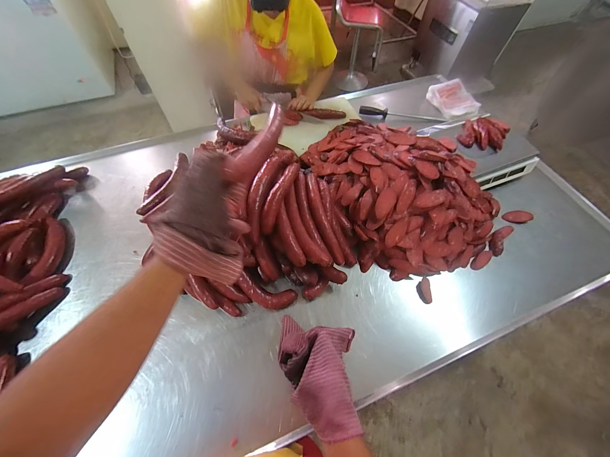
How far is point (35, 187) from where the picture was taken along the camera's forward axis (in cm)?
80.5

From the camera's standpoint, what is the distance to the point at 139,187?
0.92m

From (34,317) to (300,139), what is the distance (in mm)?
992

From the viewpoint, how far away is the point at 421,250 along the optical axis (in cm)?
73.8

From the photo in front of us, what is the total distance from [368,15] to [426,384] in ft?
9.39

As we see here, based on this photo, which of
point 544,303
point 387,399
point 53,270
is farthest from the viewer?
point 387,399

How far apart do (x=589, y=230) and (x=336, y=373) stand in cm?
93.9

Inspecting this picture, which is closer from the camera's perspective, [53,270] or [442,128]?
[53,270]

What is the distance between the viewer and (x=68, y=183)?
86.3cm

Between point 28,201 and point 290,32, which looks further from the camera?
point 290,32

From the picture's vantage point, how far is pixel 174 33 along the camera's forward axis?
154.6 cm

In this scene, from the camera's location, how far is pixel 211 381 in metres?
0.63

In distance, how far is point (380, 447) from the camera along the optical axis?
120.9 cm

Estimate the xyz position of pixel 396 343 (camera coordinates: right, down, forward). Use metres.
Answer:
(0.245, 0.308, 0.686)

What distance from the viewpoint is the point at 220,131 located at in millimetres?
1019

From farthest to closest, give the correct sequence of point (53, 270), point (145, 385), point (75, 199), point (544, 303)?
point (75, 199) → point (53, 270) → point (544, 303) → point (145, 385)

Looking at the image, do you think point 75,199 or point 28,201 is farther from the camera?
point 75,199

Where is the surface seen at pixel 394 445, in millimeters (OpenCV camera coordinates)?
(425, 1036, 1219)

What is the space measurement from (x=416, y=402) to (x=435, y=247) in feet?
3.47

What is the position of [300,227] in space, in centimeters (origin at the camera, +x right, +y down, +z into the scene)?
(-1.1, -0.2, 65.4)

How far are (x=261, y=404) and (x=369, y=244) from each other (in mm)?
494

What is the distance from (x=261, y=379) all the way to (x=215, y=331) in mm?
169

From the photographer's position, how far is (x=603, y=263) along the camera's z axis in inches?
30.98
